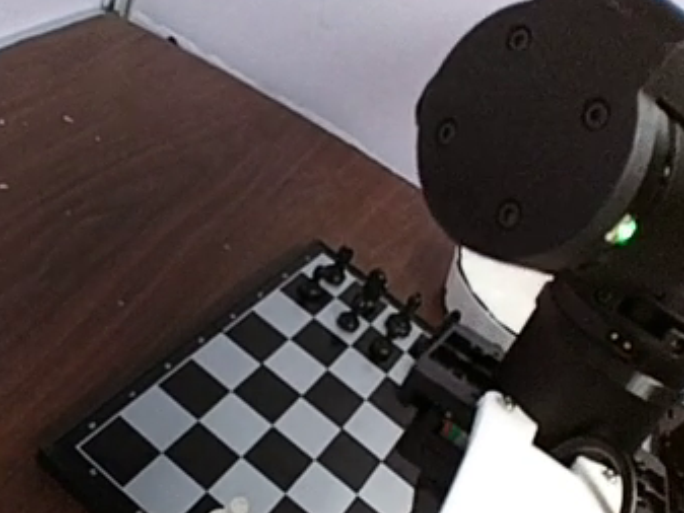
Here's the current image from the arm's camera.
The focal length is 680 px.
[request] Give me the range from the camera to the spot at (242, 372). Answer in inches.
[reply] 15.8
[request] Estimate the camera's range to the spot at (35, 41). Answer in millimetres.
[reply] 621
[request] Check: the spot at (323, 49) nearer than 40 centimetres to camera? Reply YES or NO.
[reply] NO
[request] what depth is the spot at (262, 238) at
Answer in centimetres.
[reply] 53.1
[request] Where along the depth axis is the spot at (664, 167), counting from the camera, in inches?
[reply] 5.0
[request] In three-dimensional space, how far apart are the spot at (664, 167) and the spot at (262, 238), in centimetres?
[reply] 42.4
